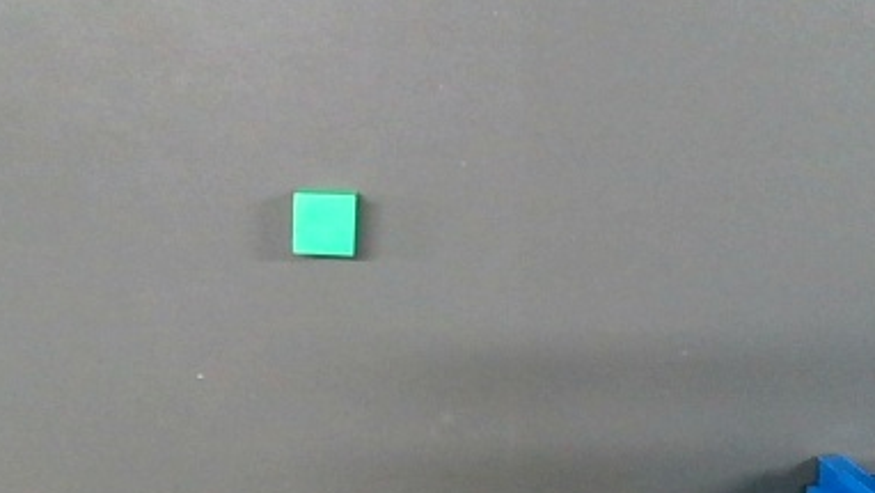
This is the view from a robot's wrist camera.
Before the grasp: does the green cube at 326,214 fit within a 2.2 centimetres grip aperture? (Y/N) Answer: N.
